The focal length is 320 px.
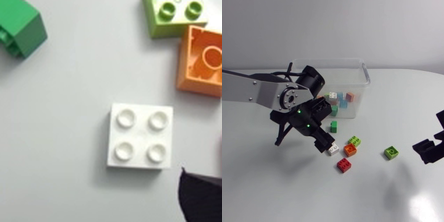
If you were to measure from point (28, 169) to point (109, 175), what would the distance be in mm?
44

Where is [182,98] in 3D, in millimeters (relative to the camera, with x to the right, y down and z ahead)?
(41, -7, 179)

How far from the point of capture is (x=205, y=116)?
0.584 ft

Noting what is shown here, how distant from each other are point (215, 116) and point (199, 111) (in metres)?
0.011

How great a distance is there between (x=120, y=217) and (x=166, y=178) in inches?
1.29

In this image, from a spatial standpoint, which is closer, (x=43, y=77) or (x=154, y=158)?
(x=154, y=158)

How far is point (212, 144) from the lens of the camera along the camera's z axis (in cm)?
17.5

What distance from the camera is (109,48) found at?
0.183m

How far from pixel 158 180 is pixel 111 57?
0.075 meters

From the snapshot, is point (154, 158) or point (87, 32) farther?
point (87, 32)

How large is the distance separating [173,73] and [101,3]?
0.062 metres

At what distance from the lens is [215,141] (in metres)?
0.175

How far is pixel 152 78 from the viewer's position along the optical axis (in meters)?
0.181

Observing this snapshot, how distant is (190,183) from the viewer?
0.339ft

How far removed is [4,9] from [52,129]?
70 millimetres

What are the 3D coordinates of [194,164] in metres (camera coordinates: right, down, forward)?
(0.047, 0.030, 0.172)

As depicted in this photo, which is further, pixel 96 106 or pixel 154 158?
pixel 96 106

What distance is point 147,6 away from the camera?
0.182 meters

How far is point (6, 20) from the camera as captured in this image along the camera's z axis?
15.1 cm

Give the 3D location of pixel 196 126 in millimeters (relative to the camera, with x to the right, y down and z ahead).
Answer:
(49, 9, 176)

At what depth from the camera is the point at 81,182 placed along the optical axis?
0.167 m
